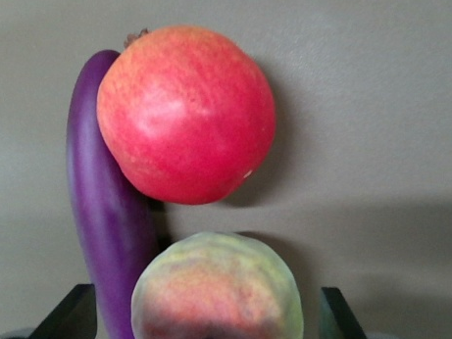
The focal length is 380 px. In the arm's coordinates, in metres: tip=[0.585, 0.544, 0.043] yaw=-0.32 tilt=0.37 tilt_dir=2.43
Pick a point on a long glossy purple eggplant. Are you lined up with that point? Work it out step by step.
Long glossy purple eggplant: pixel (106, 215)
Going straight down, the gripper lands at: (210, 295)
Offset right in the image ~ -0.052 m
Offset up in the image ~ 0.033 m
Image right, in the arm's axes = (cos(yaw), sin(yaw)) = (cos(-0.32), sin(-0.32)) = (0.949, -0.315)
Image up, in the arm's axes = (-sin(yaw), cos(yaw)) = (0.315, 0.949)
Move = offset right * image right + offset up * image up = -0.052 * (0.949, -0.315) + 0.033 * (0.315, 0.949) = (-0.039, 0.048) m
New position = tip + move = (0.585, 0.544) + (-0.039, 0.048) = (0.546, 0.592) m
Distance to move = sqrt((-0.039)**2 + 0.048**2) = 0.062 m
Lined up (within 0.02 m)? 0.062 >= 0.02, so no
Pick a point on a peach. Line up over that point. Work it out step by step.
Peach: pixel (214, 298)
Going straight down, the gripper lands at: (210, 295)
Offset right in the image ~ 0.007 m
Offset up in the image ~ 0.003 m
Image right, in the arm's axes = (cos(yaw), sin(yaw)) = (cos(-0.32), sin(-0.32)) = (0.949, -0.315)
Image up, in the arm's axes = (-sin(yaw), cos(yaw)) = (0.315, 0.949)
Move = offset right * image right + offset up * image up = 0.007 * (0.949, -0.315) + 0.003 * (0.315, 0.949) = (0.008, 0.001) m
New position = tip + move = (0.585, 0.544) + (0.008, 0.001) = (0.593, 0.545) m
Distance to move = sqrt(0.008**2 + 0.001**2) = 0.008 m
Already lined up (within 0.02 m)? 0.008 < 0.02, so yes
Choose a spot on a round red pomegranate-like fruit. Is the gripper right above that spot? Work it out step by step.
Round red pomegranate-like fruit: pixel (186, 114)
Going straight down, the gripper lands at: (210, 295)
Offset right in the image ~ 0.001 m
Offset up in the image ~ 0.075 m
Image right, in the arm's axes = (cos(yaw), sin(yaw)) = (cos(-0.32), sin(-0.32)) = (0.949, -0.315)
Image up, in the arm's axes = (-sin(yaw), cos(yaw)) = (0.315, 0.949)
Move = offset right * image right + offset up * image up = 0.001 * (0.949, -0.315) + 0.075 * (0.315, 0.949) = (0.025, 0.071) m
New position = tip + move = (0.585, 0.544) + (0.025, 0.071) = (0.610, 0.615) m
Distance to move = sqrt(0.025**2 + 0.071**2) = 0.075 m
Lined up (within 0.02 m)? 0.075 >= 0.02, so no
